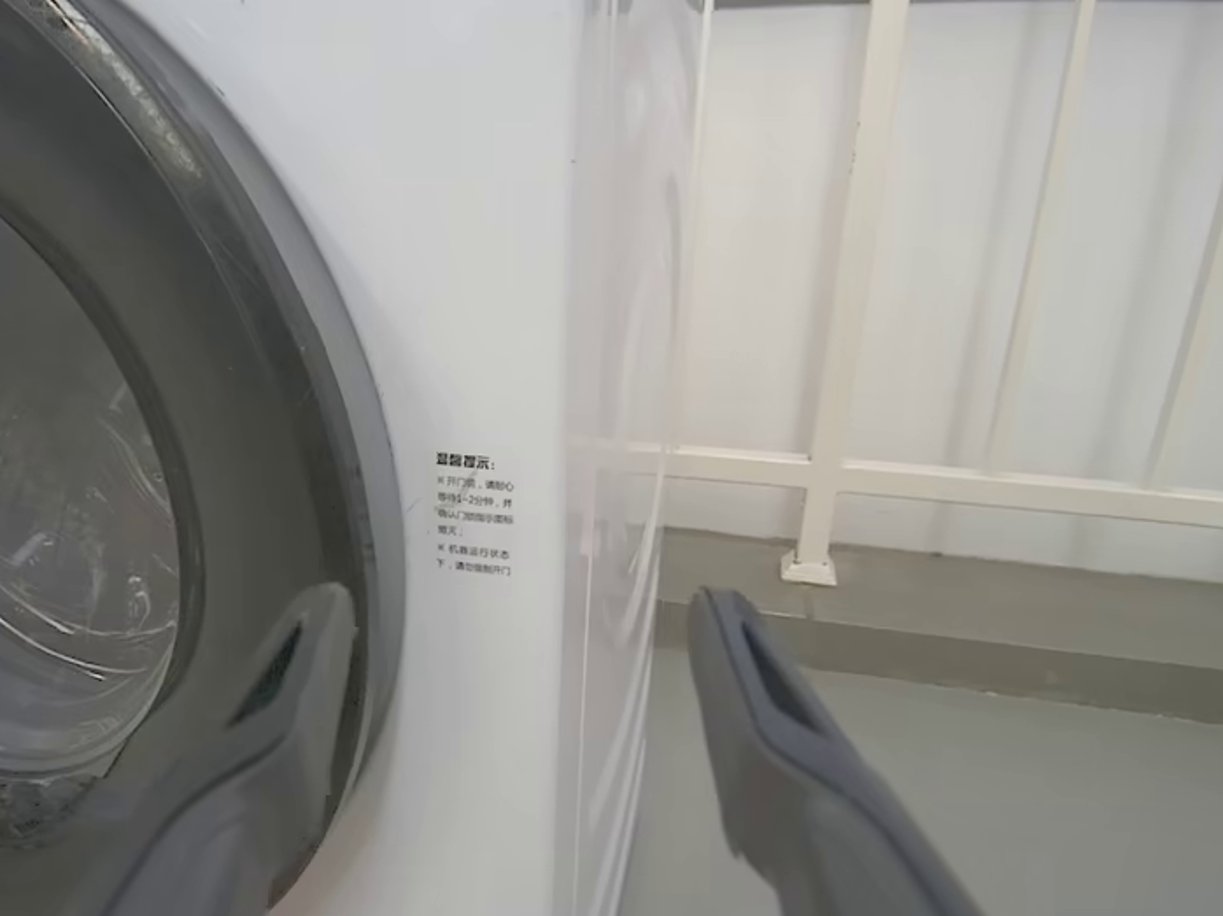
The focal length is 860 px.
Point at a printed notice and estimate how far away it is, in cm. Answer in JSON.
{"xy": [473, 510], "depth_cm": 31.1}
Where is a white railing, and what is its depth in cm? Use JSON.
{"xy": [770, 466], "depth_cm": 107.1}
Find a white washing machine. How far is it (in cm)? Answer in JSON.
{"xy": [69, 195], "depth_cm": 28.2}
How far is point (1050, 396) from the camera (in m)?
1.048
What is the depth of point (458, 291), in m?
0.288
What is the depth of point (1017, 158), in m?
0.981
